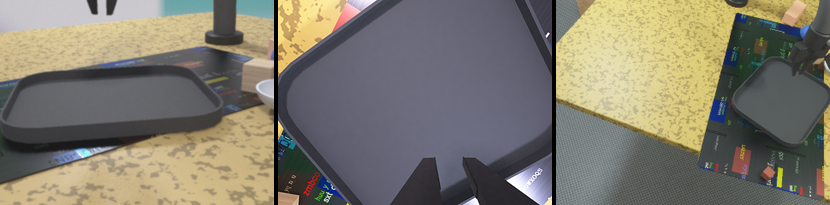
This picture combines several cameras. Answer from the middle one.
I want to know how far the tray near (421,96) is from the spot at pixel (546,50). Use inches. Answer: 5.2 inches
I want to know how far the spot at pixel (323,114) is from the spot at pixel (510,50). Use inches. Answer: 8.4 inches
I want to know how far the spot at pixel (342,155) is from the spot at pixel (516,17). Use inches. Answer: 9.5 inches
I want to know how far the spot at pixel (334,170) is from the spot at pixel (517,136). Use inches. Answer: 8.7 inches
